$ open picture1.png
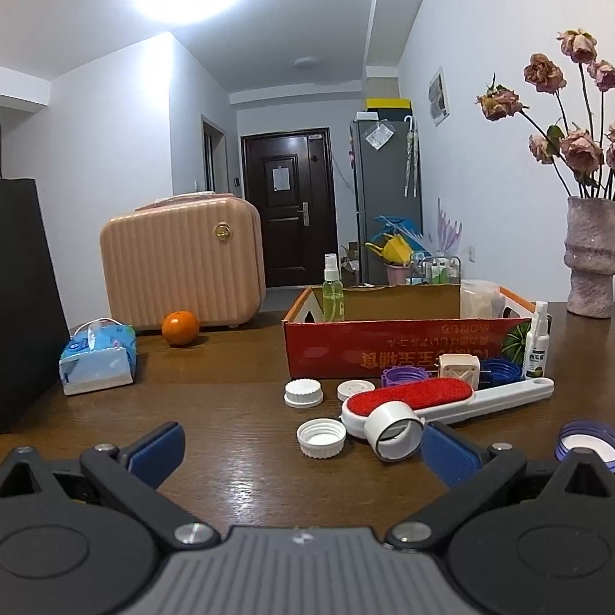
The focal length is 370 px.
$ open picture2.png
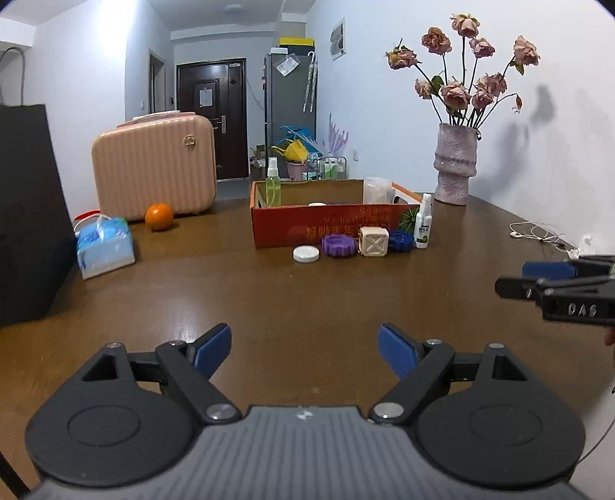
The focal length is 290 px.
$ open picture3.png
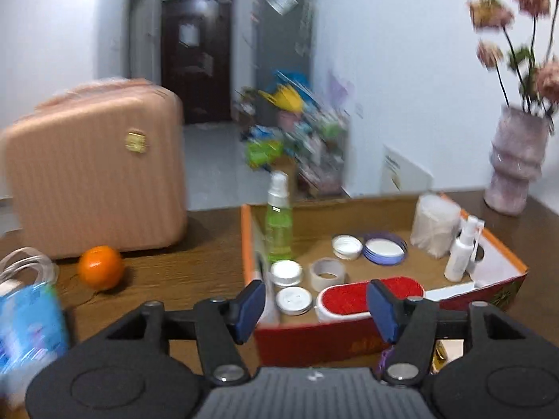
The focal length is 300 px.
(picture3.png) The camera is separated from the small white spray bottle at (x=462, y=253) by 0.365 m.
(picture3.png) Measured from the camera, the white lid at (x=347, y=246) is 0.432 m away.
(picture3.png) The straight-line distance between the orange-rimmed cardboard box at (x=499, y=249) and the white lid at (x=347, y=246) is 0.221 m.
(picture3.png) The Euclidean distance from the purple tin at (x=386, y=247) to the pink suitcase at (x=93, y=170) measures 0.438 m.
